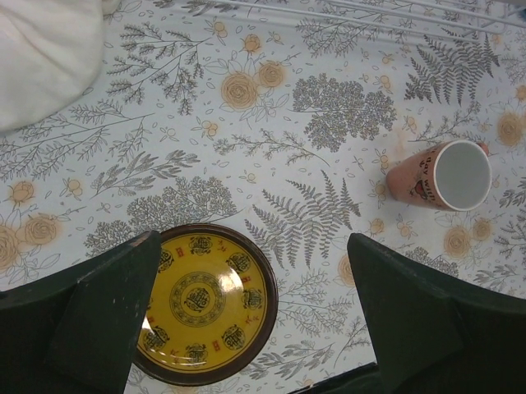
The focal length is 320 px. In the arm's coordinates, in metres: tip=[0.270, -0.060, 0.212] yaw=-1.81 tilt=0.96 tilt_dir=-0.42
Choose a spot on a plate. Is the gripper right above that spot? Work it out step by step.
Plate: pixel (210, 318)
Where the gripper would land: (213, 228)
Error right in the image ≈ 0.000 m
Error up in the image ≈ -0.090 m
Image right, in the arm's axes = (cos(yaw), sin(yaw)) = (cos(-1.81), sin(-1.81)) = (-0.237, -0.972)
Image up, in the arm's axes = (-sin(yaw), cos(yaw)) = (0.972, -0.237)
Move = error right × image right + error up × image up = 0.000 × (-0.237, -0.972) + (-0.090) × (0.972, -0.237) = (-0.087, 0.021) m
Target = tip + move = (0.270, -0.060) + (-0.087, 0.021) = (0.183, -0.039) m
Length of the move = √((-0.087)² + 0.021²) = 0.089 m
Lined up (within 0.02 m)? 0.089 ≥ 0.02, so no
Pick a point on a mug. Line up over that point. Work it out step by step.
Mug: pixel (446, 176)
Where the gripper would land: (213, 228)
Error right in the image ≈ 0.243 m
Error up in the image ≈ 0.055 m
Image right, in the arm's axes = (cos(yaw), sin(yaw)) = (cos(-1.81), sin(-1.81)) = (-0.237, -0.972)
Image up, in the arm's axes = (-sin(yaw), cos(yaw)) = (0.972, -0.237)
Move = error right × image right + error up × image up = 0.243 × (-0.237, -0.972) + 0.055 × (0.972, -0.237) = (-0.004, -0.249) m
Target = tip + move = (0.270, -0.060) + (-0.004, -0.249) = (0.266, -0.309) m
Length of the move = √((-0.004)² + (-0.249)²) = 0.249 m
Lined up before moving (within 0.02 m)? 0.249 ≥ 0.02, so no
